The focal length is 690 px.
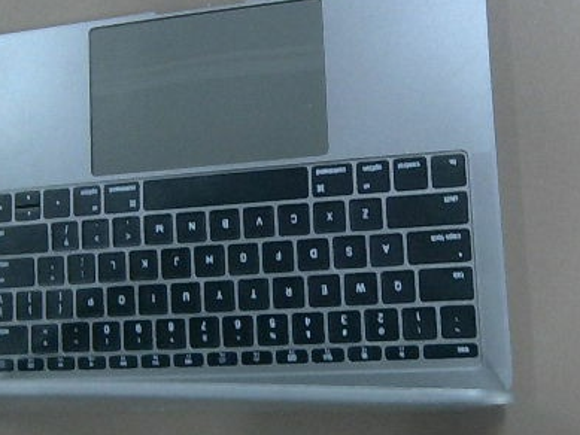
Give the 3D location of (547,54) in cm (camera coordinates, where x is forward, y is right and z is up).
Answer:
(33.6, 12.9, 8.2)

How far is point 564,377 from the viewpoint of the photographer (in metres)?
0.32

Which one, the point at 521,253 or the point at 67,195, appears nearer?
the point at 521,253

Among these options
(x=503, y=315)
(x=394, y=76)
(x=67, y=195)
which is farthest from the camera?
(x=67, y=195)

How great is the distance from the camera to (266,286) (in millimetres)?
361

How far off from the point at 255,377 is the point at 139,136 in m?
0.15

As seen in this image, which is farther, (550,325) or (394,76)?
(394,76)

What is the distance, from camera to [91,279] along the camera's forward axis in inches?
15.43

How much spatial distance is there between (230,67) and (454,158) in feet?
0.43

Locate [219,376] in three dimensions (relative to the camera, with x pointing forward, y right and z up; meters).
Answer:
(0.366, -0.036, -0.083)

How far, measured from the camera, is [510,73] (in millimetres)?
341

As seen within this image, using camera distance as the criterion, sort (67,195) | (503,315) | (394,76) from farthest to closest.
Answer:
(67,195), (394,76), (503,315)

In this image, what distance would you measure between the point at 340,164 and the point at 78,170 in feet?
0.50

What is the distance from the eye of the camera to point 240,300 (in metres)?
0.36

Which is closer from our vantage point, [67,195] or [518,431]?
[518,431]

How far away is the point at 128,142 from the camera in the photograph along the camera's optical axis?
392 millimetres

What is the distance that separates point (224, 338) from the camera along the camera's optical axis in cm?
36.6

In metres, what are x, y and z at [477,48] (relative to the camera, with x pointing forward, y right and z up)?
(0.340, 0.094, 0.085)

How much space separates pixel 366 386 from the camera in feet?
1.13

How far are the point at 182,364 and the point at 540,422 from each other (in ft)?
0.61

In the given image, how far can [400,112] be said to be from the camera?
0.35m

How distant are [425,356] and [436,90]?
0.439 ft

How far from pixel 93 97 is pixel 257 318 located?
0.16 m
